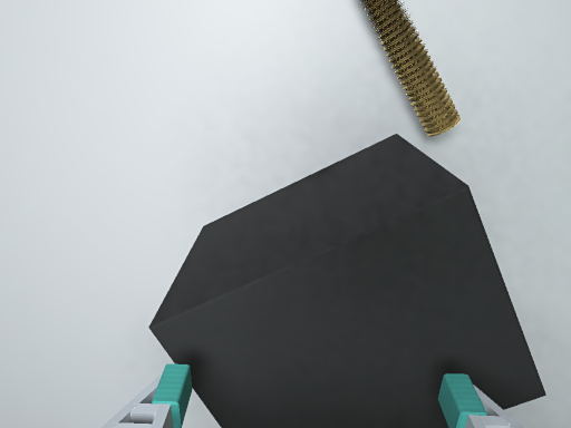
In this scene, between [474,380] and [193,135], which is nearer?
[474,380]

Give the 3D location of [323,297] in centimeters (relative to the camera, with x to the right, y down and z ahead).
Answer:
(1.2, 2.6, 12.9)

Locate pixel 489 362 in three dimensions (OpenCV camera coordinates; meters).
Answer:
(0.066, 0.048, 0.137)

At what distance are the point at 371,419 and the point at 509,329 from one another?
55mm

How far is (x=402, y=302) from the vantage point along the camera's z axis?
0.129 meters

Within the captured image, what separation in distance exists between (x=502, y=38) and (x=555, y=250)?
11.2cm

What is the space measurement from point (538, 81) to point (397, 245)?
127 mm

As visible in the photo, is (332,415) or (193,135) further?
(193,135)

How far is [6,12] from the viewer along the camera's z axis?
185mm

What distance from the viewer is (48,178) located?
0.691ft

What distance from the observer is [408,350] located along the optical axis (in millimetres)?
136

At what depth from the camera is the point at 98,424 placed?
0.266m

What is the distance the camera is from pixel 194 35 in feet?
0.611

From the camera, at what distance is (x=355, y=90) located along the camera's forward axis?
0.634 feet

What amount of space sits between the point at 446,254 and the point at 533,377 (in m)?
0.056

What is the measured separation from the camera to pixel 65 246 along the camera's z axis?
0.734 ft

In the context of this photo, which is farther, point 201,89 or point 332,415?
point 201,89
